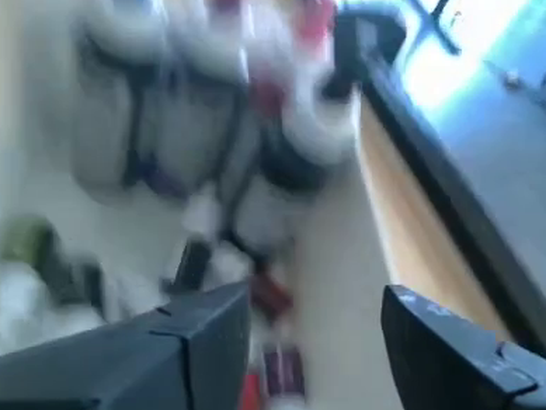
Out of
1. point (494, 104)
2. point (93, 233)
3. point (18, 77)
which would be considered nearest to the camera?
point (93, 233)

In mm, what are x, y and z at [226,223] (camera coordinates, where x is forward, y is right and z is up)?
(219, -22, -9)

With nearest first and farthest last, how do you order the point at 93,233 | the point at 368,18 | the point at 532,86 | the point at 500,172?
the point at 93,233 < the point at 368,18 < the point at 500,172 < the point at 532,86

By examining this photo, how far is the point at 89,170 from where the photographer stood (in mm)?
216

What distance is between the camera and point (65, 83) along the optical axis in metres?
0.204

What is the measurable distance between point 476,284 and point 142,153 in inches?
8.36

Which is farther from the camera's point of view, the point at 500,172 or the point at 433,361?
the point at 500,172

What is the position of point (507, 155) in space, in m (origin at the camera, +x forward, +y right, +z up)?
(2.162, 1.127, 0.239)

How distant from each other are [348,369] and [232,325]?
0.086 meters

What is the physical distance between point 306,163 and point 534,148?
2513 mm

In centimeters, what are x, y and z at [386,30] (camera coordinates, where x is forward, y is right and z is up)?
(42.1, 10.5, 16.1)

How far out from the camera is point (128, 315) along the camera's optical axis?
0.629 ft

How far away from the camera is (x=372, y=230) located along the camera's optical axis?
163 millimetres

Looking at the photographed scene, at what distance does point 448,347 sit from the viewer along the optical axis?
0.071 m

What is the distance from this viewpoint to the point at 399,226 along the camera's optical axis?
288 mm

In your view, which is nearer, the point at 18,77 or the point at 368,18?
the point at 18,77

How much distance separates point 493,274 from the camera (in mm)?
274

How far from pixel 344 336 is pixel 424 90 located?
235.6cm

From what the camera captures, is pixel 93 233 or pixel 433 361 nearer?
pixel 433 361

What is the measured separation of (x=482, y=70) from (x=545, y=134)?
0.546 metres

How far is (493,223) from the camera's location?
0.966 feet

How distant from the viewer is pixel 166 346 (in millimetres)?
63

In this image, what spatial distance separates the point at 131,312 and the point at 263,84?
11.3 centimetres
